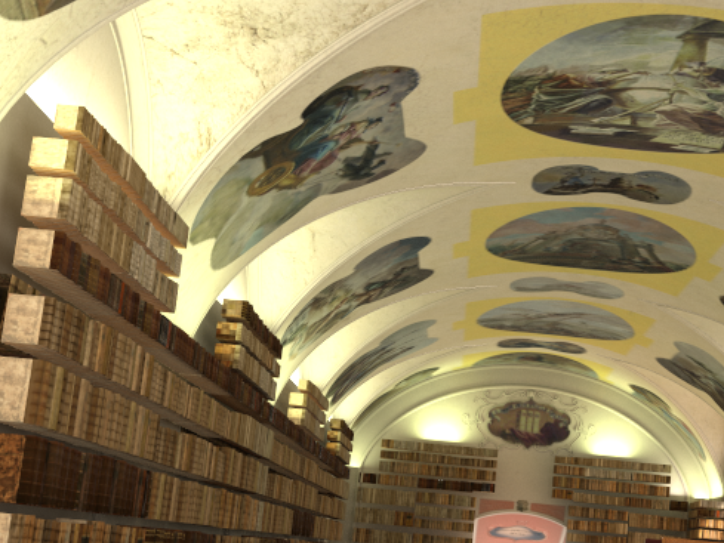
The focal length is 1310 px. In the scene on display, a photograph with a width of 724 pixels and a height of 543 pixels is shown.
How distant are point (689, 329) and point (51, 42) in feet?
67.8

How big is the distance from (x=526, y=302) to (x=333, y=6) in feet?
57.1

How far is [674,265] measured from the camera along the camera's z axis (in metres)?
23.8

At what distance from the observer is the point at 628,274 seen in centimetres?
2542

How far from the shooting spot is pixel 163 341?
43.4 ft

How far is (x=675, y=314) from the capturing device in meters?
27.4

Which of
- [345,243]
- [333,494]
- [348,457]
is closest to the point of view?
[345,243]

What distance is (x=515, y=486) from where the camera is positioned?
38.2 meters

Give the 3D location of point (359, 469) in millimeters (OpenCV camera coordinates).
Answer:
(-74, 5834, 38624)

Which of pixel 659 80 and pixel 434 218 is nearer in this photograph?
pixel 659 80

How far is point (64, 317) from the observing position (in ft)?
32.8

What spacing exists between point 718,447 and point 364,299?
15.7 metres

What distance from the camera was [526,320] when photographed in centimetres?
3171

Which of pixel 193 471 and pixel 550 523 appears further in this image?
pixel 550 523

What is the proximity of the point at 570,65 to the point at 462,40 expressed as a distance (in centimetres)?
173

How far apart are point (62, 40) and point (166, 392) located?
4.77 m

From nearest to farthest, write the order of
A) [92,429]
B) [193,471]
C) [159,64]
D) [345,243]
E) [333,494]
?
[92,429], [159,64], [193,471], [345,243], [333,494]

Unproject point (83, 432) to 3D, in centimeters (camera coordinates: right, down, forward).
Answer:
(-222, 130, 1077)

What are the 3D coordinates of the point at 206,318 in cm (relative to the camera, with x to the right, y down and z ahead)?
(-214, 66, 1847)

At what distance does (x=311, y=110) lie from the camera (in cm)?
1446

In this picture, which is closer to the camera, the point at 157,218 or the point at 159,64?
the point at 157,218

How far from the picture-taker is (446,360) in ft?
120

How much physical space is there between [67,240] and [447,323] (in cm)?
2134
